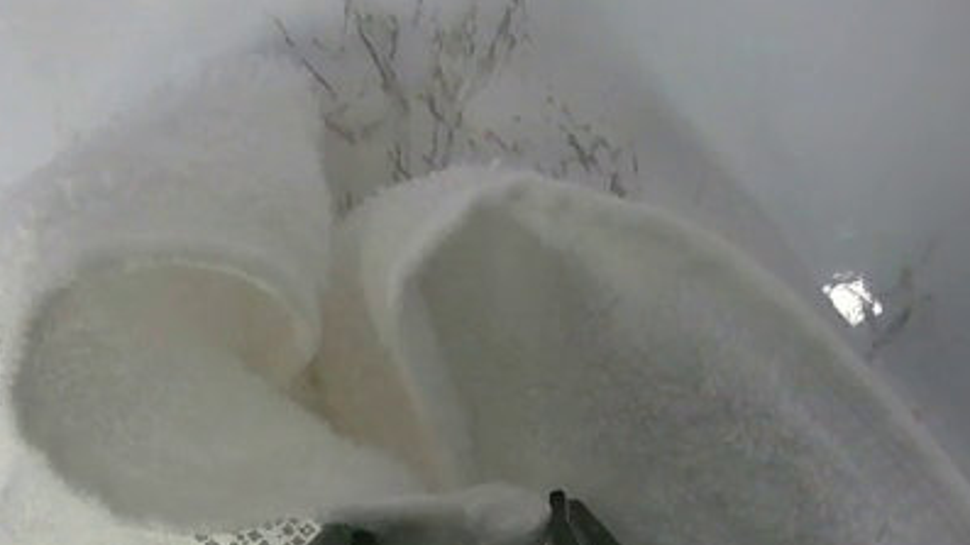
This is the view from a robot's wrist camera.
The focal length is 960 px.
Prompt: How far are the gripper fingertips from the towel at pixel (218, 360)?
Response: Approximately 0.045m

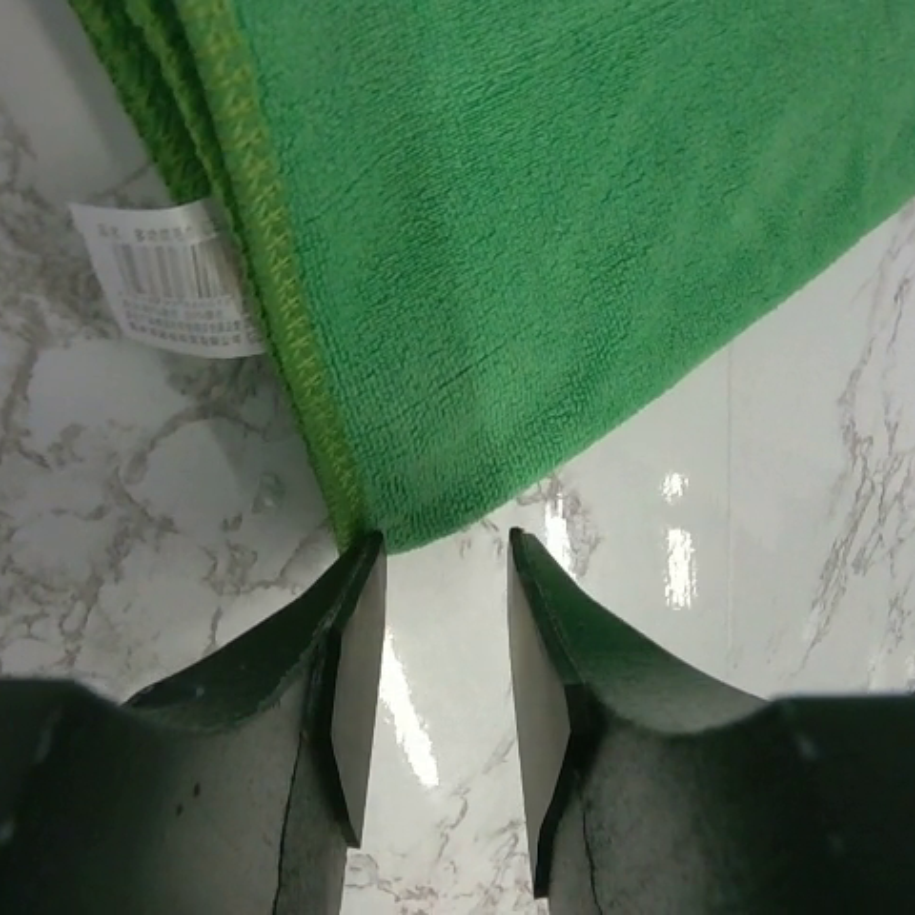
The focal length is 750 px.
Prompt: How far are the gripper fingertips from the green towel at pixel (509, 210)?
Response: Approximately 0.066m

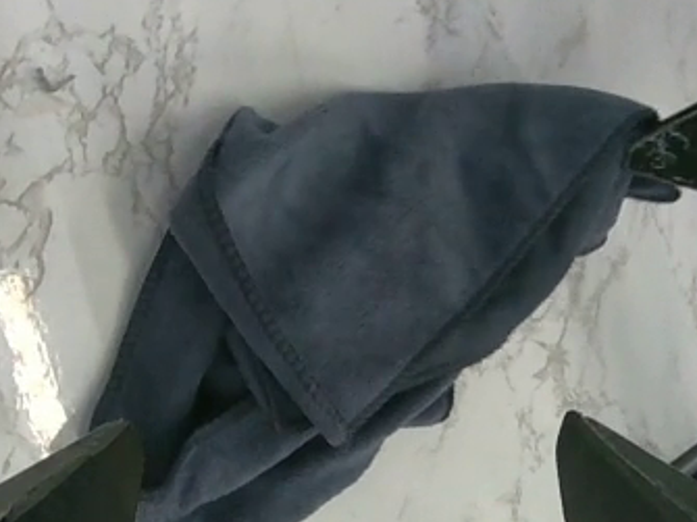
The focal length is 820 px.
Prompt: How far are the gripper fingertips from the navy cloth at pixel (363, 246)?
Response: Approximately 0.190m

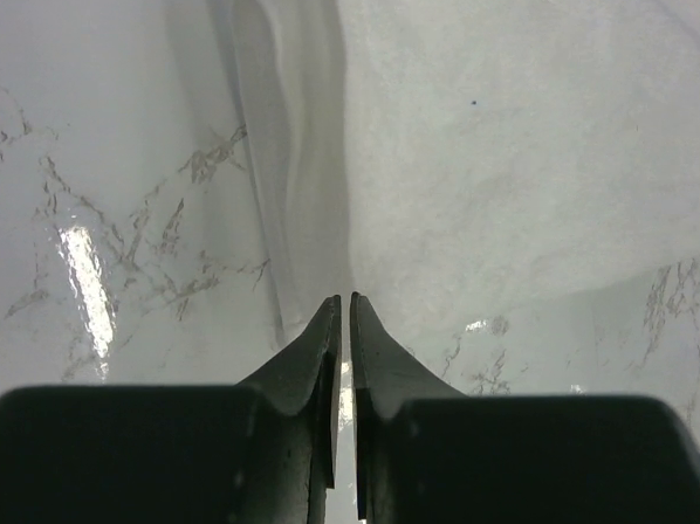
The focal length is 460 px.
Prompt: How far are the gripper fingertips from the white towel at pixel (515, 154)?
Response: Approximately 0.157m

